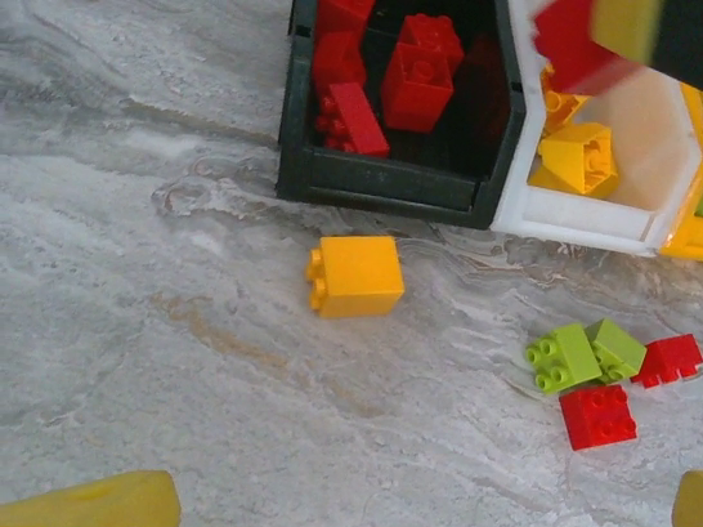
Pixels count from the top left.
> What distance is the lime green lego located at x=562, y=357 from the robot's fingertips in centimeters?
19.6 cm.
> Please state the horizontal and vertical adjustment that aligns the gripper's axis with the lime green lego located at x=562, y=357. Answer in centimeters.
7.5 cm right / 6.9 cm down.
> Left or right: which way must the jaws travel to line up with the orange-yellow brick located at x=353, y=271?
Left.
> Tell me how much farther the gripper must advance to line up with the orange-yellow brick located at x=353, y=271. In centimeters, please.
16.3 cm.
